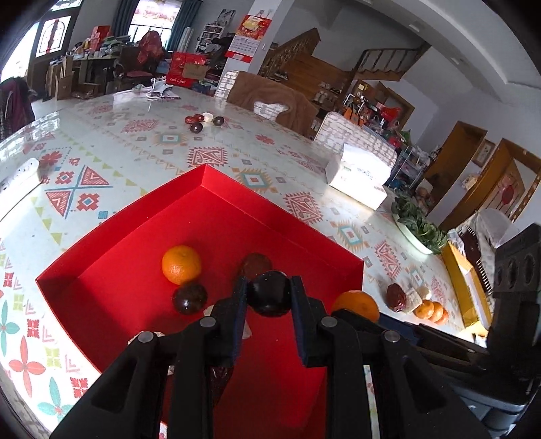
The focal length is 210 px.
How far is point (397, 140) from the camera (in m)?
2.314
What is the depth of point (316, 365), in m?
0.067
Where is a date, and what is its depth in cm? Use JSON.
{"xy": [254, 265], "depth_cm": 18.0}
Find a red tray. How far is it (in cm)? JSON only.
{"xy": [142, 236], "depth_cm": 17.8}
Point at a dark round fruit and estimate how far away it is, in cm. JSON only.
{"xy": [189, 298], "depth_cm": 13.8}
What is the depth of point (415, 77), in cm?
282.3
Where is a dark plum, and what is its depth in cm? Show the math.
Position in the image: (269, 292)
Edge pixels: (269, 270), (269, 317)
Apparent size = 317 - 270 = 47 px
Actual size ~ 2.7 cm
Depth = focal length * actual size / apparent size = 210 * 2.7 / 47 = 12.1 cm
